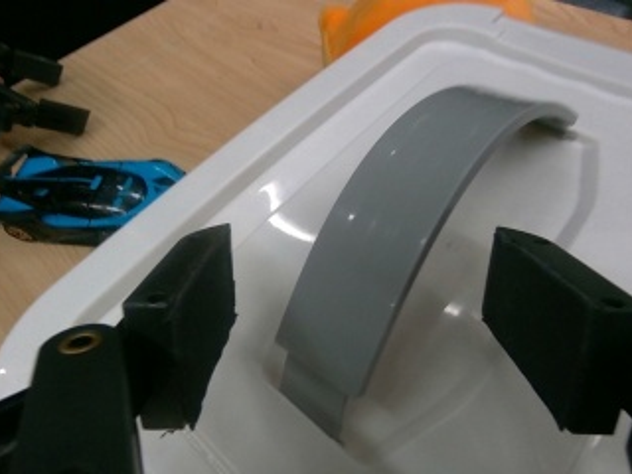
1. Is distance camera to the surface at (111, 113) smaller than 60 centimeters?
yes
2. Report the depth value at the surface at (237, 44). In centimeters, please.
43.9 centimeters
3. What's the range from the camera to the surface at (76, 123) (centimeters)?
36.1 centimeters
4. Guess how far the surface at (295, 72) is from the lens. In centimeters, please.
40.1 centimeters
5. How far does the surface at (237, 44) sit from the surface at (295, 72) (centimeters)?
8.4 centimeters
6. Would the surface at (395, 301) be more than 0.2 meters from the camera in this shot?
no
